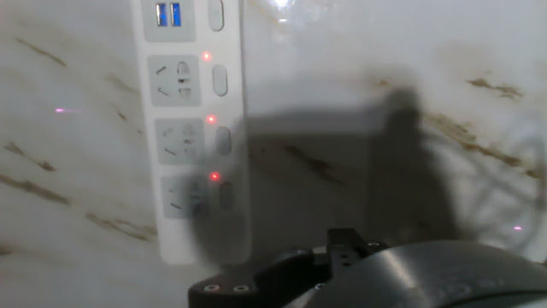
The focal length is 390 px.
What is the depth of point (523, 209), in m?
0.325
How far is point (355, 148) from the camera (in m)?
0.308
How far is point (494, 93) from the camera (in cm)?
29.9
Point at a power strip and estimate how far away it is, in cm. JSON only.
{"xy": [186, 29], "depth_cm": 25.4}
